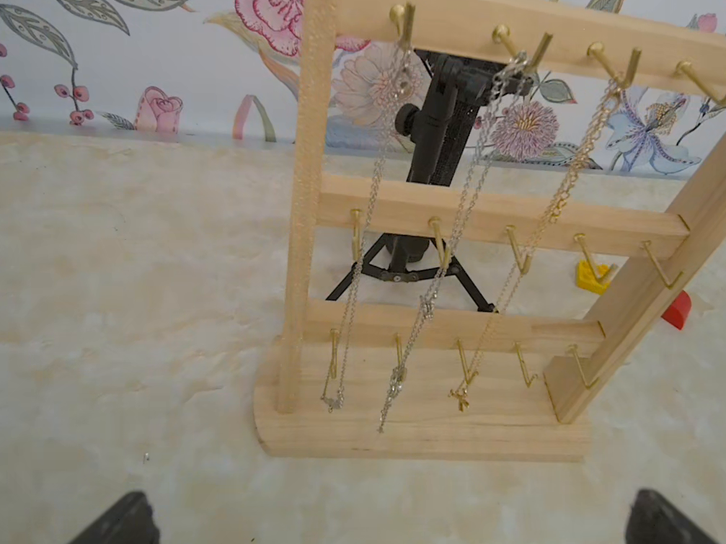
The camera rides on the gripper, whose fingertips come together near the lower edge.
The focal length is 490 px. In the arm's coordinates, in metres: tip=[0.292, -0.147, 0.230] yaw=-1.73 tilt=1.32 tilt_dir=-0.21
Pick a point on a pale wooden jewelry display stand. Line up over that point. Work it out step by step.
Pale wooden jewelry display stand: at (523, 421)
Going straight down, the gripper lands: below the picture
Error right in the picture ≈ 0.138 m
Error up in the picture ≈ 0.150 m
Picture right, in the arm's axes = (cos(yaw), sin(yaw)) = (cos(-1.73), sin(-1.73)) = (-0.159, -0.987)
Picture up, in the arm's axes = (-sin(yaw), cos(yaw)) = (0.987, -0.159)
Move = error right × picture right + error up × picture up = 0.138 × (-0.159, -0.987) + 0.150 × (0.987, -0.159) = (0.126, -0.160) m
Goal = tip + move = (0.292, -0.147) + (0.126, -0.160) = (0.418, -0.307) m
Length of the move = √(0.126² + (-0.160)²) = 0.204 m
Lined up before the move (within 0.02 m)? 0.204 ≥ 0.02, so no
